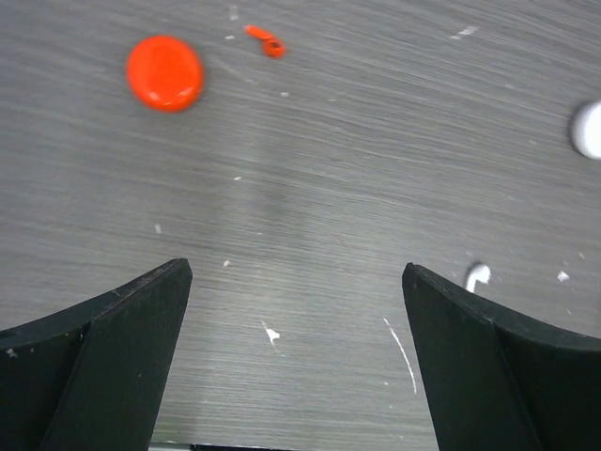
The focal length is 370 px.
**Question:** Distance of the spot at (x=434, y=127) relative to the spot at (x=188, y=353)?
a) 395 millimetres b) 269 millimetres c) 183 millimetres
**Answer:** b) 269 millimetres

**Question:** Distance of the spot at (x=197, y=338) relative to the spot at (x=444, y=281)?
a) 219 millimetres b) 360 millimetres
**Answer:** a) 219 millimetres

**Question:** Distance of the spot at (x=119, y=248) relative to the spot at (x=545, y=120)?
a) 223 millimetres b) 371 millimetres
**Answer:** b) 371 millimetres

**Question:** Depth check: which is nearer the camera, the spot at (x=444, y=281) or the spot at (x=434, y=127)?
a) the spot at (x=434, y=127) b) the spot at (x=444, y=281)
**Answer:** b) the spot at (x=444, y=281)

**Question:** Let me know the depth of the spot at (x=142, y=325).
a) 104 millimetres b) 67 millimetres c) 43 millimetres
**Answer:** a) 104 millimetres

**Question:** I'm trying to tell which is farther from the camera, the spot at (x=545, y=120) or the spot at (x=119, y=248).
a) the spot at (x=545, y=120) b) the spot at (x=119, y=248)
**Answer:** a) the spot at (x=545, y=120)

